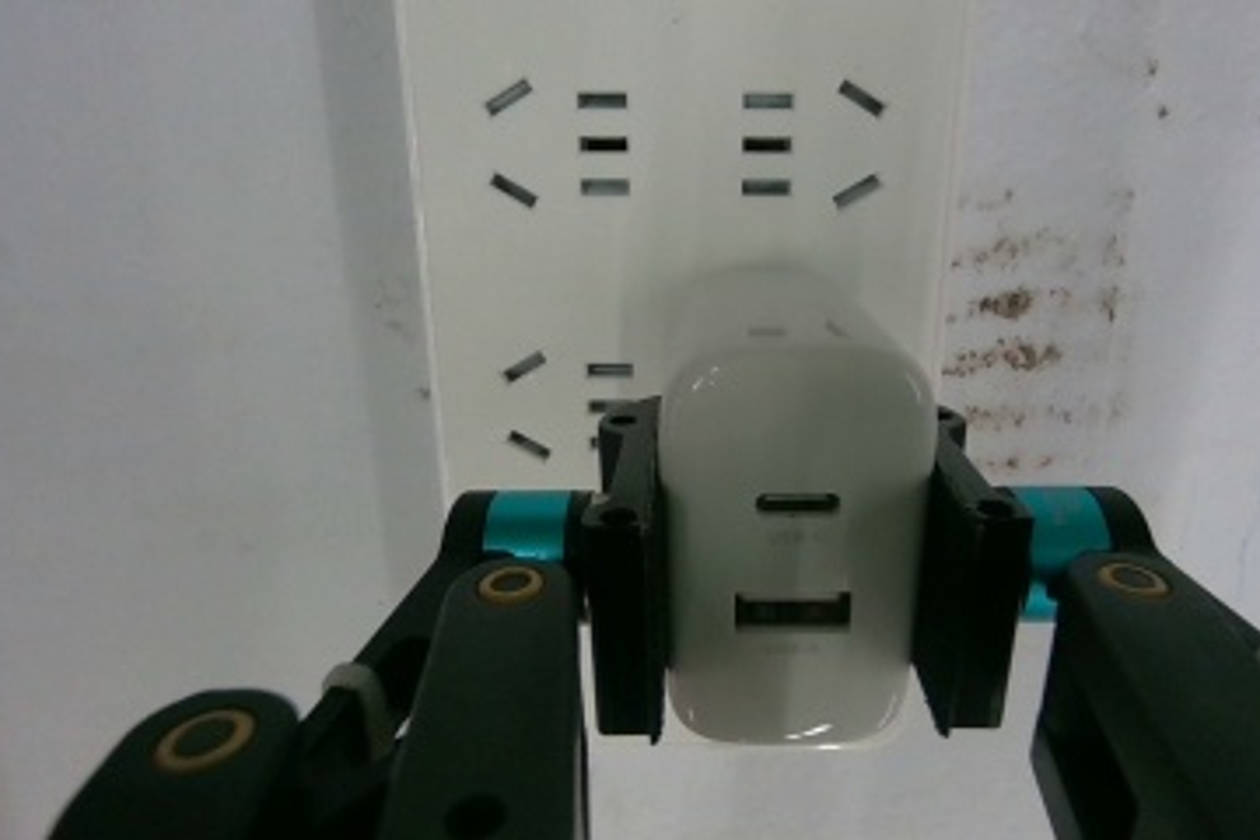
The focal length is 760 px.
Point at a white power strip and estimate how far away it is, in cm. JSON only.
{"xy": [663, 141], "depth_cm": 11.6}
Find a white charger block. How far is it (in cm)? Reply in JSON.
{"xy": [796, 404], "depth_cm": 8.3}
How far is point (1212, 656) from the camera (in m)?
0.061
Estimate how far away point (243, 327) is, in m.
0.153
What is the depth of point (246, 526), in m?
0.166
